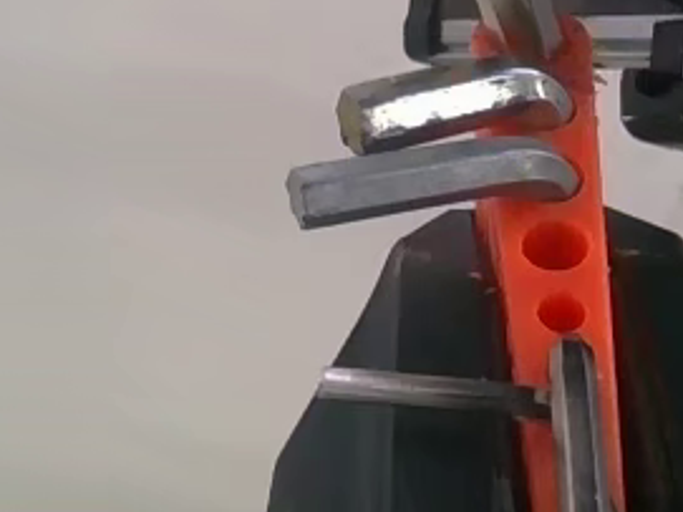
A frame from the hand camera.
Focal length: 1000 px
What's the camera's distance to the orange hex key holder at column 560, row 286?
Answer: Looks like 68 mm.
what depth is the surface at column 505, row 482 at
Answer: I'd estimate 61 mm.
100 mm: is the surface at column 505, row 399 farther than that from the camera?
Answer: no
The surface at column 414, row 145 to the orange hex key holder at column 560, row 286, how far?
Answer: Estimated: 14 mm.
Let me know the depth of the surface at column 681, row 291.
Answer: Looks like 74 mm.
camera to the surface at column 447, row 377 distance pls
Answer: 67 mm from the camera.
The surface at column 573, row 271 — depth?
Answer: 69 mm from the camera.
